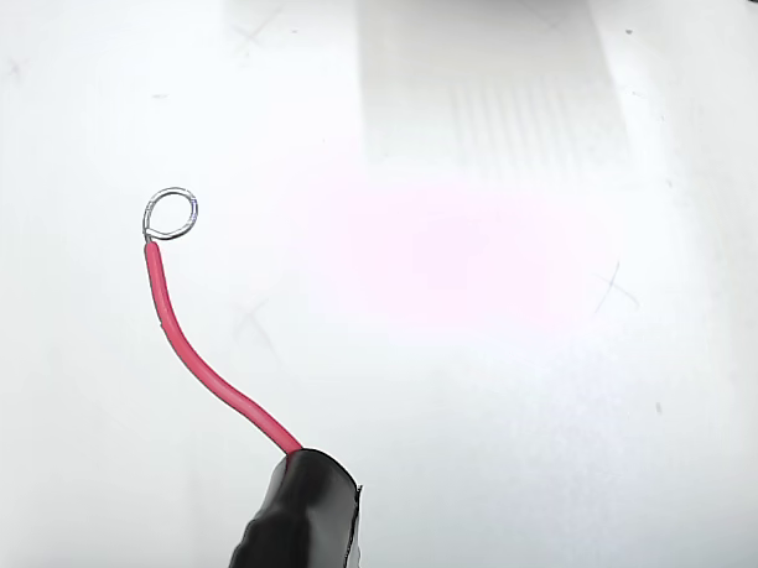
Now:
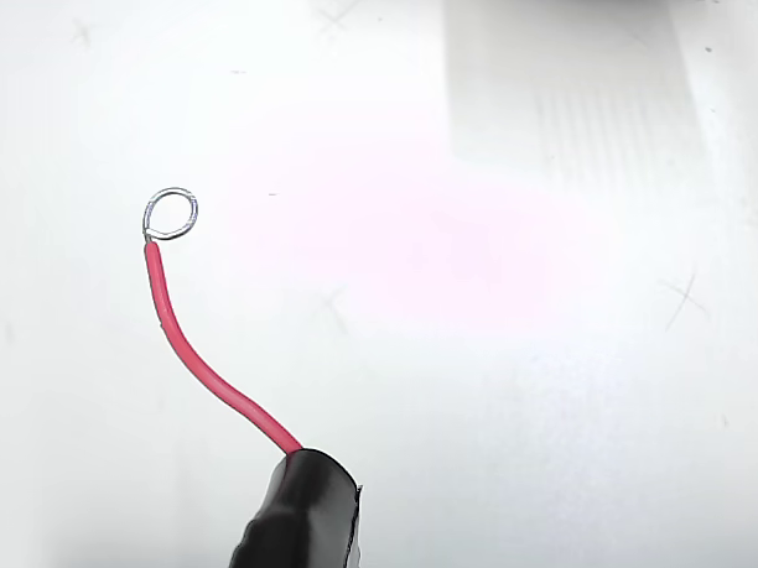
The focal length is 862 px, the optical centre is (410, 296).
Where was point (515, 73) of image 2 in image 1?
[430, 72]
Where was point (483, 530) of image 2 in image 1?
[414, 529]
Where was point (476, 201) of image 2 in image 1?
[392, 203]
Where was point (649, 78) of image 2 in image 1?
[567, 66]
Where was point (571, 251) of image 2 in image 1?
[490, 246]
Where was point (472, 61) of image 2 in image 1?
[386, 63]
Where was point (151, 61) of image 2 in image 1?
[78, 89]
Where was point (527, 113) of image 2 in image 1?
[442, 111]
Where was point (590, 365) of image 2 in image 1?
[513, 359]
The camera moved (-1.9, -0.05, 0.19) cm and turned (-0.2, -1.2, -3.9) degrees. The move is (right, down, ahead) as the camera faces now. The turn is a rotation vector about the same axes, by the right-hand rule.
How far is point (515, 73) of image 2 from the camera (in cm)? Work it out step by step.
Match in image 1: (430, 72)
Lens distortion: too large to triangulate
Estimated depth ≈ 29.4 cm
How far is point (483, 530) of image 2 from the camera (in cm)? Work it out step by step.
Match in image 1: (414, 529)
Lens distortion: too large to triangulate
Estimated depth ≈ 22.7 cm
